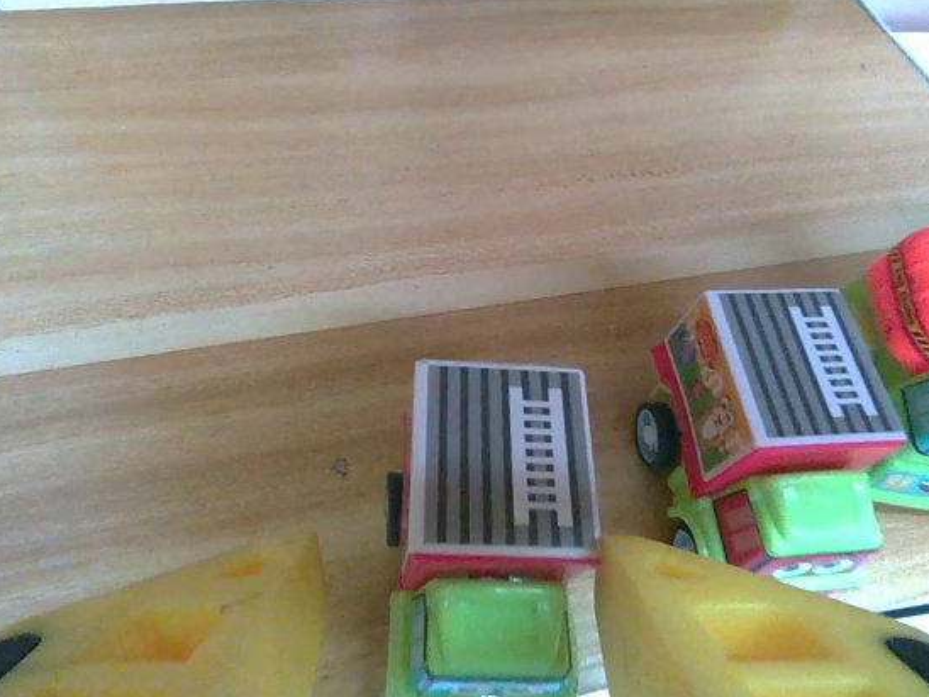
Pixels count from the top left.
how far is the small blocky toy at 492,501 away from the gripper tips
1) 1.1 centimetres 2) 2.3 centimetres
Answer:
1
